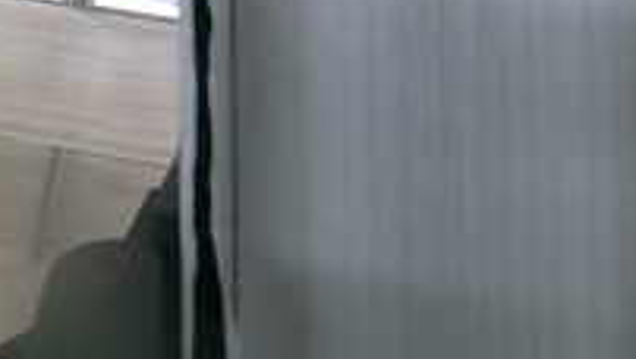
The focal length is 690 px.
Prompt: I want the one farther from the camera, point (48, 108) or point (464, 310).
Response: point (48, 108)

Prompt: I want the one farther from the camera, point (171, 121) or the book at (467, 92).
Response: point (171, 121)

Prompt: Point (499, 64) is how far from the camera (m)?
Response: 0.059

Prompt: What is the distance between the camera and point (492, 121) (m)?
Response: 0.060

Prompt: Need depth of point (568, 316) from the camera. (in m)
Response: 0.062

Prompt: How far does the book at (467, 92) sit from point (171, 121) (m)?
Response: 0.218

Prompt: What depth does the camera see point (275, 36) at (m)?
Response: 0.062

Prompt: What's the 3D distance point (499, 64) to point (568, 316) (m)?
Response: 0.023

